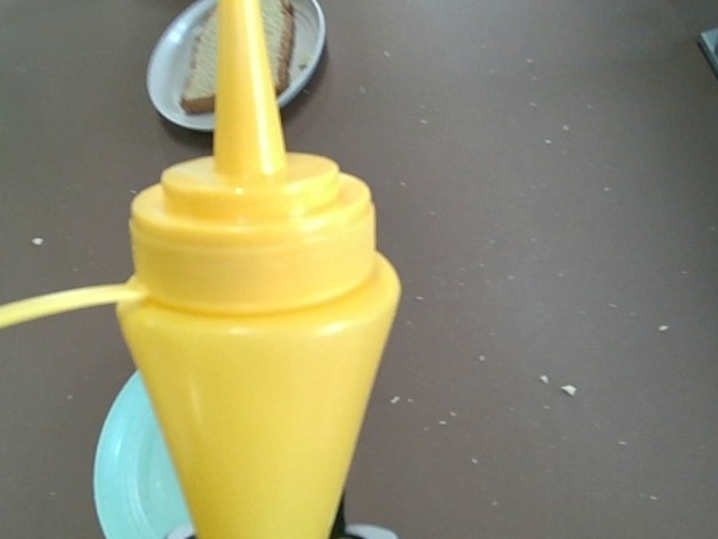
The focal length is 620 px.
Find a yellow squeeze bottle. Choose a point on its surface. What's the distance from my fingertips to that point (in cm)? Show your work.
Where the fingertips would meet: at (295, 503), depth ≈ 16.4 cm
Yellow squeeze bottle: at (256, 333), depth ≈ 8.4 cm
Ahead = object depth − fingertip depth = 8.4 − 16.4 = -8.0 cm
Right of the fingertips ≈ 0.0 cm
Down from the fingertips ≈ -5.2 cm
Total distance = √(ahead² + right² + down²) = √((-8.0)² + 0.0² + (-5.2)²) = 9.5 cm
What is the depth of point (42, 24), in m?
0.798
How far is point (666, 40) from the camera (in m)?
0.513
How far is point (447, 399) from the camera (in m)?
0.445
